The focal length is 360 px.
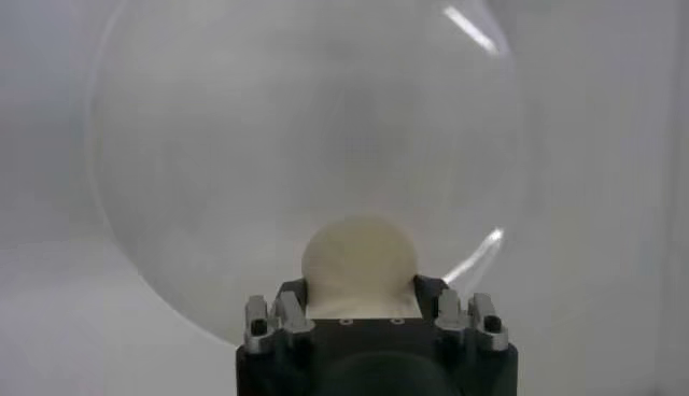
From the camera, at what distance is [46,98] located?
0.752ft

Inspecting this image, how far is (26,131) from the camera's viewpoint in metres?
0.228

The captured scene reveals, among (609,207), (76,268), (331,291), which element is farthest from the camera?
(609,207)

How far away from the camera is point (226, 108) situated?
25.1 centimetres

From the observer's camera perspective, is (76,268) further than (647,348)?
No

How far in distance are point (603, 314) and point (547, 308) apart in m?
0.071

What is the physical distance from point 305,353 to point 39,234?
0.214 m

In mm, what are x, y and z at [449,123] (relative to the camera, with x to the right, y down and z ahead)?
(82, -66, 285)

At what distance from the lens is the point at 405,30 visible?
26.9 centimetres

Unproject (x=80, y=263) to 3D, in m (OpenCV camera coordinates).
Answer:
(-0.184, 0.040, 0.242)

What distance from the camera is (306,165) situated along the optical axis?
0.881 feet

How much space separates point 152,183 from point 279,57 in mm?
124

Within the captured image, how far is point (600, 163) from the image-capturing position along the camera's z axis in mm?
334

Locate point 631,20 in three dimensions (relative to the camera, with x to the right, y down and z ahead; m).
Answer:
(0.262, -0.169, 0.324)

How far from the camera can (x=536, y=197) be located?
12.61 inches

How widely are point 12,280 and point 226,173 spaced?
15.6 cm

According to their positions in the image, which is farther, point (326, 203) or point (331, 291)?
point (326, 203)

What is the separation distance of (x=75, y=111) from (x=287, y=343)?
0.215 metres

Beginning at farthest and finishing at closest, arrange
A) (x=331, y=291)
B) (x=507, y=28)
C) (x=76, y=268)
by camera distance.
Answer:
(x=507, y=28) → (x=76, y=268) → (x=331, y=291)

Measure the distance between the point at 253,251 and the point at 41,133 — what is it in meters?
0.158

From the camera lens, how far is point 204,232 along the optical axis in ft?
0.831

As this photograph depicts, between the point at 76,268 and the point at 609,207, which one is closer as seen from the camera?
the point at 76,268

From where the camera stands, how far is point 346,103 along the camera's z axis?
0.885 feet
